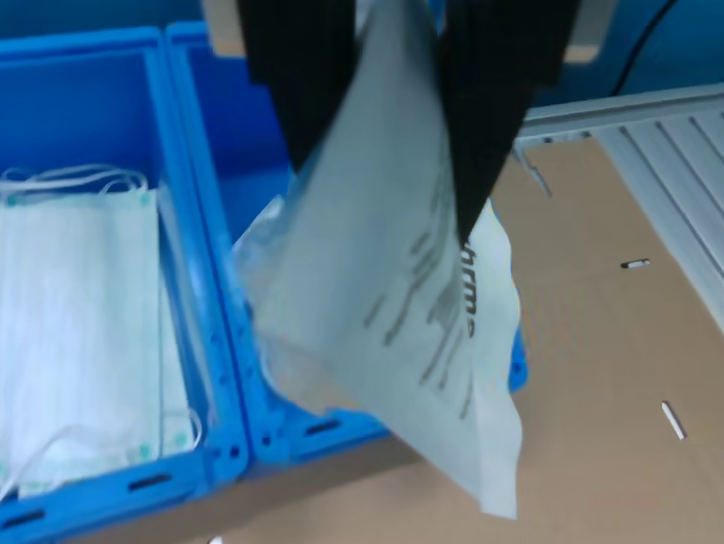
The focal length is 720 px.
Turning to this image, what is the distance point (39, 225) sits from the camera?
17.94 inches

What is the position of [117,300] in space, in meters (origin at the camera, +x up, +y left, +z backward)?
(-0.017, 0.151, -0.450)

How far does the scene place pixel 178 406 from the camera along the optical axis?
0.430 m

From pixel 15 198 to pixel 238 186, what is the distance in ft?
0.460

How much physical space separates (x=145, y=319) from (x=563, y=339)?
29.2 centimetres

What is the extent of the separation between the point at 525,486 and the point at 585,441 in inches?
2.22

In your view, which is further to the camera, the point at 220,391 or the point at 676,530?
the point at 676,530

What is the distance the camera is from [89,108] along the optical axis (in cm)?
43.9

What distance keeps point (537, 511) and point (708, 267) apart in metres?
0.272

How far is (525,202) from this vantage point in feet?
1.969

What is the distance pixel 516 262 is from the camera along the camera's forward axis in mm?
563

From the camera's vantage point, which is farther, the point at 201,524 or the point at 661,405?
the point at 661,405

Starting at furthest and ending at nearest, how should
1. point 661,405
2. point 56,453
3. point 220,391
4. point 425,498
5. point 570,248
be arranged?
1. point 570,248
2. point 661,405
3. point 425,498
4. point 56,453
5. point 220,391

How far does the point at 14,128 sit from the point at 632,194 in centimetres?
48.1

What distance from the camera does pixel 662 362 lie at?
533mm

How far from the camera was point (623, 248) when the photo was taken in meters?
0.590

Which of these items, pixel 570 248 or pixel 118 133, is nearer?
pixel 118 133

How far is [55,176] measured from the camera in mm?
475

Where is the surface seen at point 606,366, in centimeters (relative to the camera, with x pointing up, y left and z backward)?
(-6.8, -17.6, -52.2)

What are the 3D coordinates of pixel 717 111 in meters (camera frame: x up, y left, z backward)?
(0.158, -0.349, -0.713)

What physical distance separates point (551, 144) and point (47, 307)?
1.430 feet

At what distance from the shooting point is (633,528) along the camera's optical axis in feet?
1.503

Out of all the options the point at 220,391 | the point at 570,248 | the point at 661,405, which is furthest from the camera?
the point at 570,248
